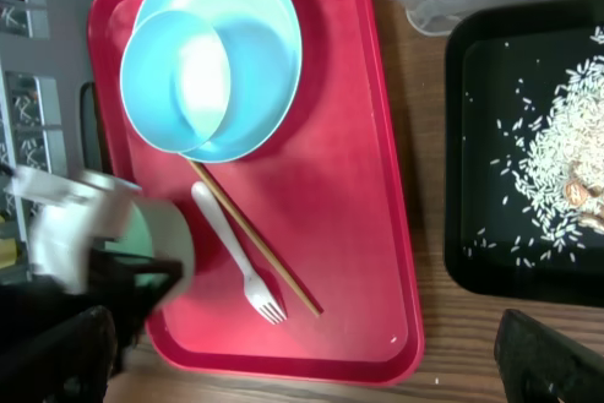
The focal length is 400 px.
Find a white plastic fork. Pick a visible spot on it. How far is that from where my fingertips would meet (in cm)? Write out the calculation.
Where the fingertips would meet: at (304, 327), depth ≈ 9.5 cm
White plastic fork: at (264, 303), depth ≈ 37.5 cm
Ahead = object depth - fingertip depth = 37.5 - 9.5 = 28.0 cm
Right of the fingertips ≈ -3.8 cm
Down from the fingertips ≈ 8.0 cm
Straight-line distance = √(ahead² + right² + down²) = √(28.0² + (-3.8)² + 8.0²) = 29.4 cm
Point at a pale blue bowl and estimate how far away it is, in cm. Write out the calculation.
Pixel: (174, 64)
Edge pixels: (175, 11), (175, 152)
Apparent size = 152 - 11 = 141 px
Real size ≈ 12.2 cm
Depth = focal length × real size / apparent size = 400 × 12.2 / 141 = 34.6 cm
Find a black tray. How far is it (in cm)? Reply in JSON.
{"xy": [544, 30], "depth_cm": 26.4}
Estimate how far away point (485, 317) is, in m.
0.305
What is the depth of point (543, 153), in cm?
27.5
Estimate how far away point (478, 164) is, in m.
0.293
